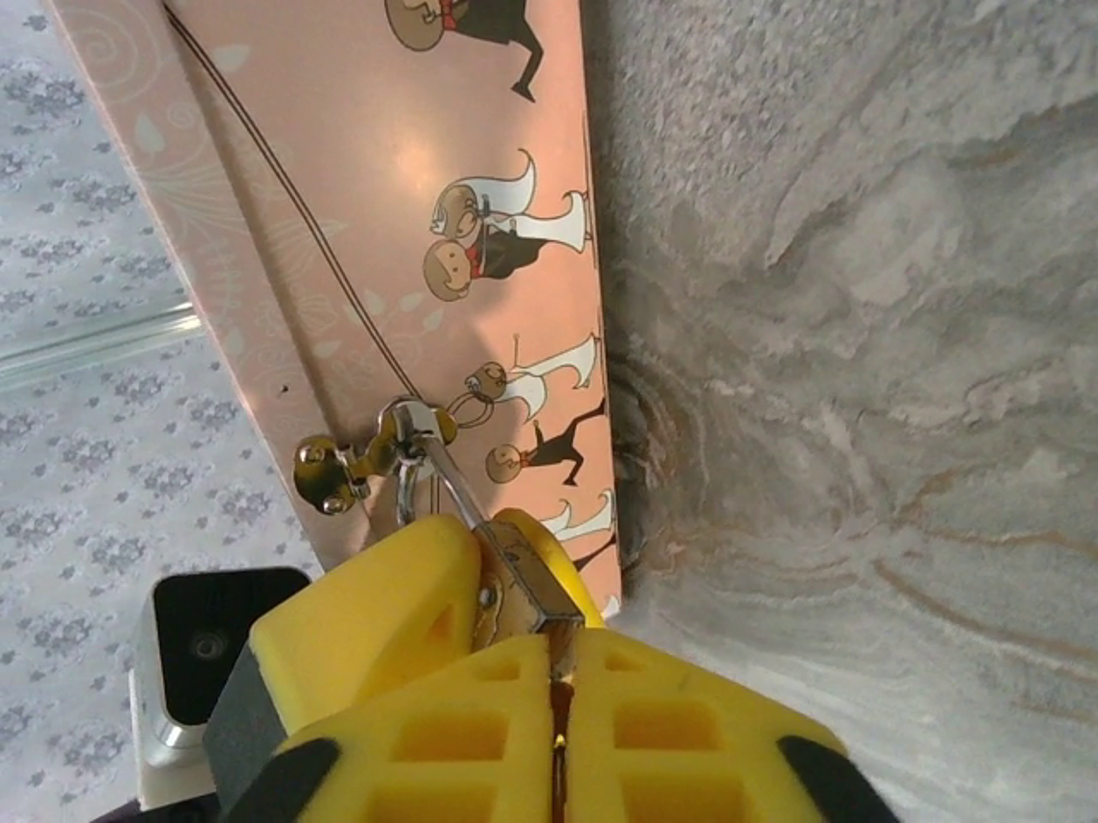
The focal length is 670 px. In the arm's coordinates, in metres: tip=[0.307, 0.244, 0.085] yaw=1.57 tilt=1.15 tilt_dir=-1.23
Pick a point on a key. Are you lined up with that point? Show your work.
Key: pixel (542, 594)
Spot straight below the gripper: (907, 498)
Gap right in the picture ~ -0.011 m
Gap up in the picture ~ 0.002 m
Picture right, in the arm's axes = (cos(yaw), sin(yaw)) = (cos(1.57), sin(1.57)) = (0.001, 1.000)
Picture up, in the arm's axes = (-sin(yaw), cos(yaw)) = (-1.000, 0.001)
Move = gap right * picture right + gap up * picture up = -0.011 * (0.001, 1.000) + 0.002 * (-1.000, 0.001) = (-0.002, -0.011) m
Goal = tip + move = (0.307, 0.244) + (-0.002, -0.011) = (0.305, 0.233) m
Length of the move = sqrt((-0.002)**2 + (-0.011)**2) = 0.011 m
Lined up (within 0.02 m)? 0.011 < 0.02, so yes
